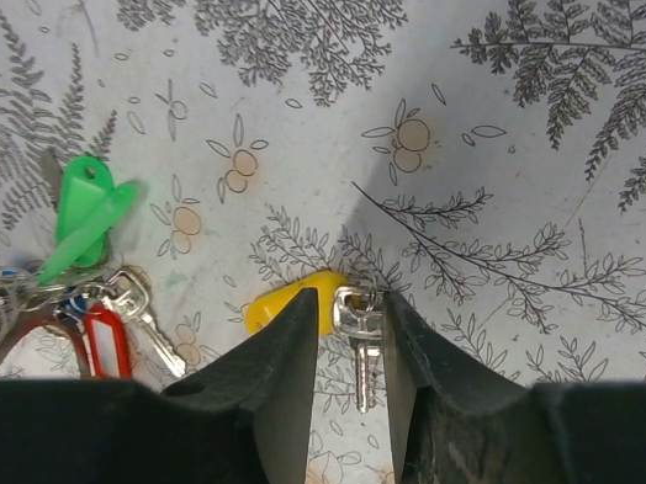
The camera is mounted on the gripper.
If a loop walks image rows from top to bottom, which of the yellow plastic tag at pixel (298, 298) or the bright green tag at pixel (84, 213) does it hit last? the yellow plastic tag
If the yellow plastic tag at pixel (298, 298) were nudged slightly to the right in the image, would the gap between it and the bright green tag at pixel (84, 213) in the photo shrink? no
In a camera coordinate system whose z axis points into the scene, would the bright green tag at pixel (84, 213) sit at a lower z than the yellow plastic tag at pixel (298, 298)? no
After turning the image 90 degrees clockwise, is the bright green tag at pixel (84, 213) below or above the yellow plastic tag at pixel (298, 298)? above
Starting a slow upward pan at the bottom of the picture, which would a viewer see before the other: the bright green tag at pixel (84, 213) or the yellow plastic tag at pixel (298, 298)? the yellow plastic tag
